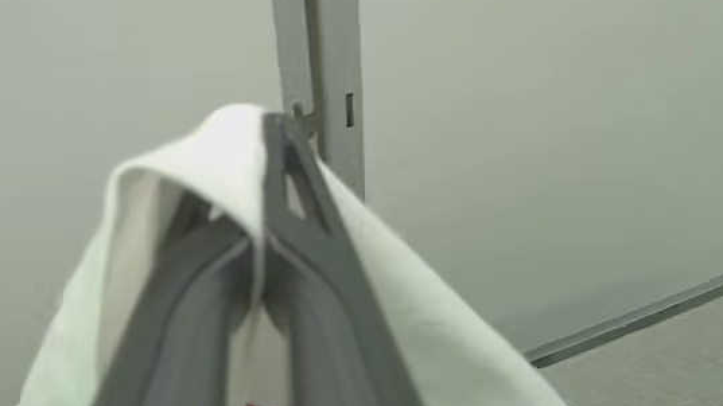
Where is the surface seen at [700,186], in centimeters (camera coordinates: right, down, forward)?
(41.8, -2.6, 90.8)

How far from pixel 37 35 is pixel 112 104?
0.277 feet

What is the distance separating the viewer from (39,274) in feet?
1.862

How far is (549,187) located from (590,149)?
6.2cm

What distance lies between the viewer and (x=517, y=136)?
2.415 feet

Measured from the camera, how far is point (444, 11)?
2.043ft

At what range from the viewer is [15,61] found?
1.539ft

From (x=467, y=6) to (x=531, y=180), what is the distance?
230 mm

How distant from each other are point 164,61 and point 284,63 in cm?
10.9

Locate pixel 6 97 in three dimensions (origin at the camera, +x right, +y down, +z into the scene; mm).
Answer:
(-280, -81, 480)

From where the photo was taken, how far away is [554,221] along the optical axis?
32.38 inches

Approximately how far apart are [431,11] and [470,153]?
168 millimetres

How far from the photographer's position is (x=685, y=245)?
0.952m

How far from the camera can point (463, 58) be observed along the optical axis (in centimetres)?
65.8

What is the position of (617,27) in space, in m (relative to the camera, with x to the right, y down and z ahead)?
(0.266, -0.185, 0.725)

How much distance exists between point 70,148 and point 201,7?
0.163 meters

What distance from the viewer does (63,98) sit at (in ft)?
1.646

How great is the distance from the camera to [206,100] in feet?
1.831
